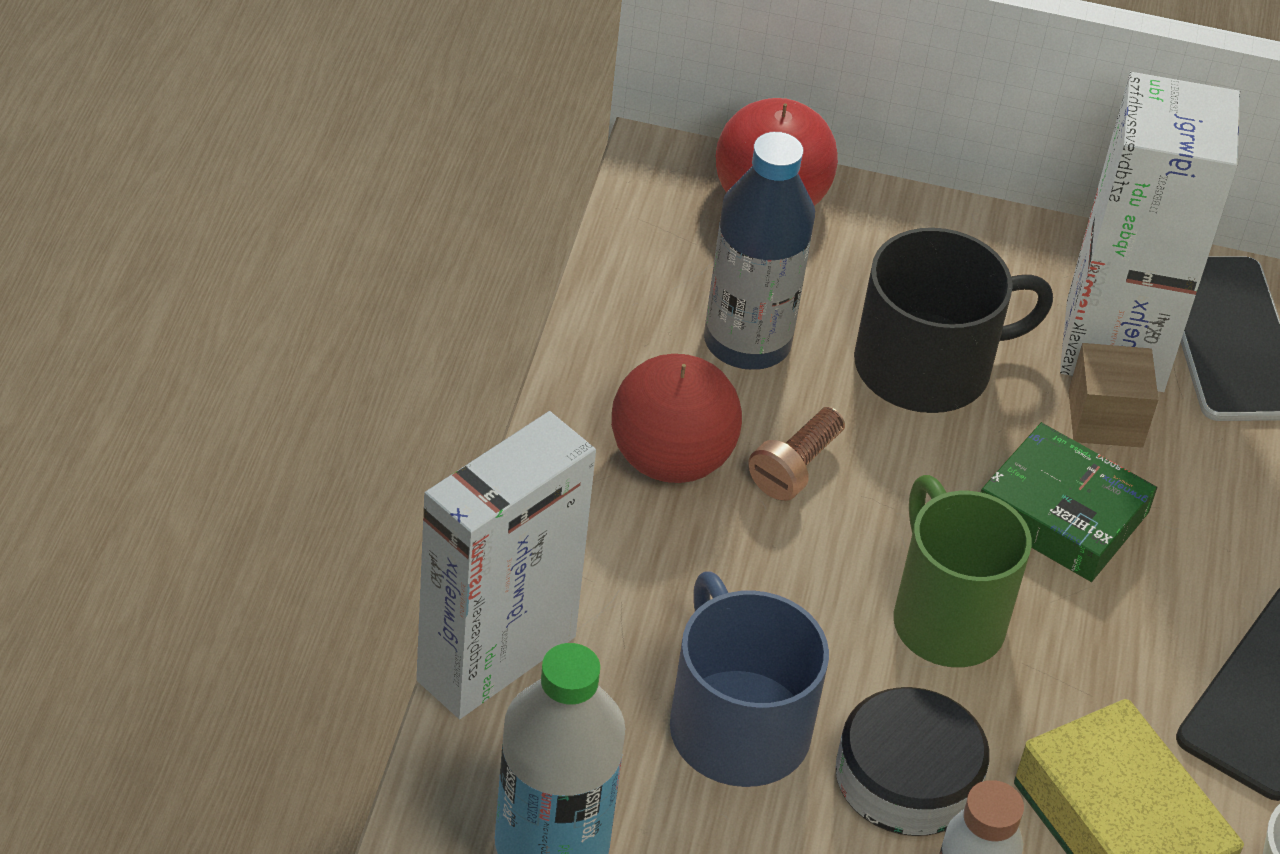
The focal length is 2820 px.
[request] Report the point-to-point distance between the mug @ 940,294 and the block @ 1113,395. Give it in m. Reply in plain English.
[reply] The distance from the mug @ 940,294 to the block @ 1113,395 is 0.15 meters.
[request] Let me know the depth of the block @ 1113,395. Give it in m. Reply in plain English.
[reply] The block @ 1113,395 has a depth from the camera of 1.79 meters.
[request] Range to the mug @ 940,294, in m? Reply in plain English.
[reply] The estimated depth of the mug @ 940,294 from the camera is 1.87 meters.
